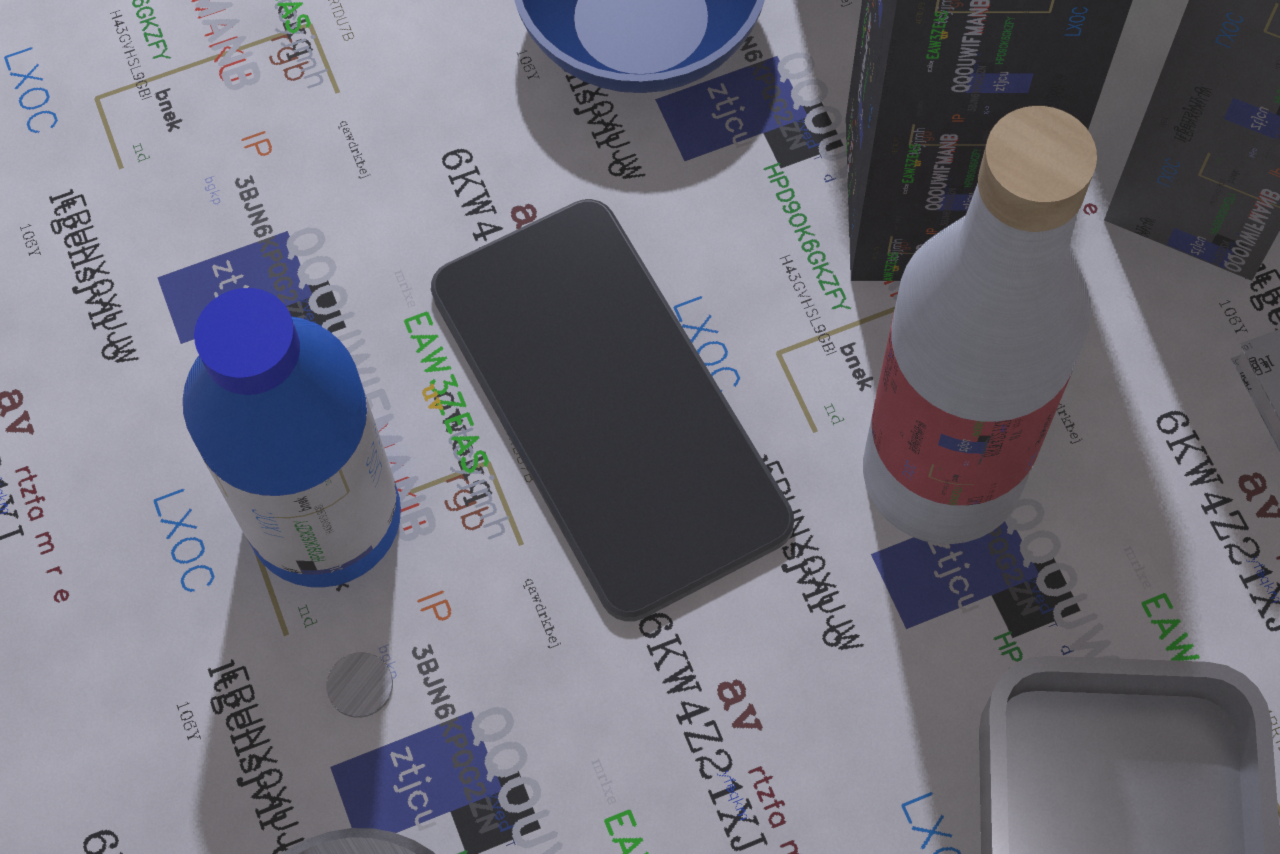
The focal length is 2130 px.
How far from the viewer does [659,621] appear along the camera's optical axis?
769 mm

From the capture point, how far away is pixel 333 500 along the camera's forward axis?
708mm

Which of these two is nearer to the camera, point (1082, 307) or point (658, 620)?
point (1082, 307)

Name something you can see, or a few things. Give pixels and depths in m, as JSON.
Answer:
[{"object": "coin", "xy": [359, 685], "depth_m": 0.760}]

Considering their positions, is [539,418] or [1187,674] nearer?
[1187,674]

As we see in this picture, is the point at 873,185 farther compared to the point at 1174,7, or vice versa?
the point at 1174,7

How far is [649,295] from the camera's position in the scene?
0.811 metres

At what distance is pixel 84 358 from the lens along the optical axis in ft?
2.670

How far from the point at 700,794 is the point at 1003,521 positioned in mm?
151

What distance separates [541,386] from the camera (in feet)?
2.615

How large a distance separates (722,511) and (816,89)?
0.188 meters

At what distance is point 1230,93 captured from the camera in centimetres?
72.3

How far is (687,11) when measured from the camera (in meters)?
0.865

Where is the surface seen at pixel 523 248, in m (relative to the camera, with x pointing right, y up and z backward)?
(-0.045, 0.069, -0.820)

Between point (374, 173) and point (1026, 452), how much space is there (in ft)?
0.951

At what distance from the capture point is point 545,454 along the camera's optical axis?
0.786 m

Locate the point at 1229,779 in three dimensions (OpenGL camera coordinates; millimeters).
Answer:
(205, -123, -740)

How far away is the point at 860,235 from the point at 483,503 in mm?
171
